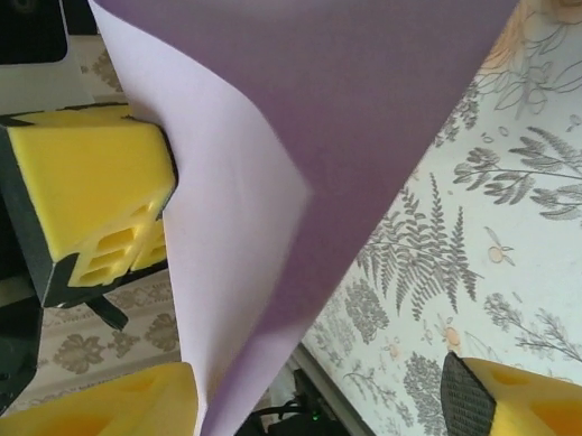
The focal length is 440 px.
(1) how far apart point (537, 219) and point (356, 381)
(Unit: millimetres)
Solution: about 277 mm
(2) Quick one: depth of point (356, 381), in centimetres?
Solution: about 40.3 cm
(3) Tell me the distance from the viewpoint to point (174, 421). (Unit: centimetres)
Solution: about 8.0 cm
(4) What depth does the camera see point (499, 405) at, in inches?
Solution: about 2.7 in
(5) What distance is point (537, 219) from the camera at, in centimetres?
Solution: about 17.5 cm
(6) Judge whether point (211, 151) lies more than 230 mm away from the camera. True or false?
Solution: false
